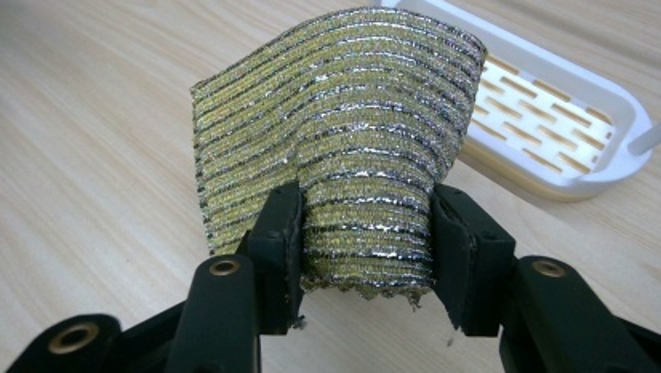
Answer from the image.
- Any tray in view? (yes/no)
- yes
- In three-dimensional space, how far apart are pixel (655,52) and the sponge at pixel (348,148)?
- 25.2 cm
